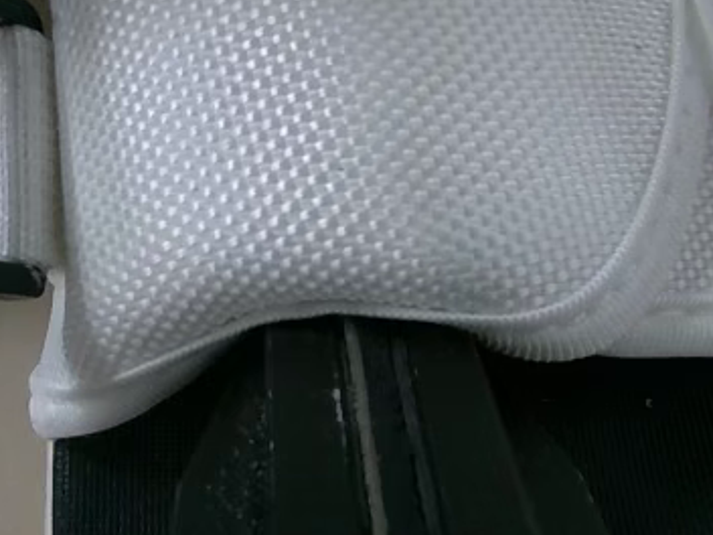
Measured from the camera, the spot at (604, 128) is eight centimetres away.
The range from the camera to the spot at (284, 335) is seven centimetres.
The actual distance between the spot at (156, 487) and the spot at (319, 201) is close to four centimetres.
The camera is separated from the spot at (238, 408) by seven centimetres.
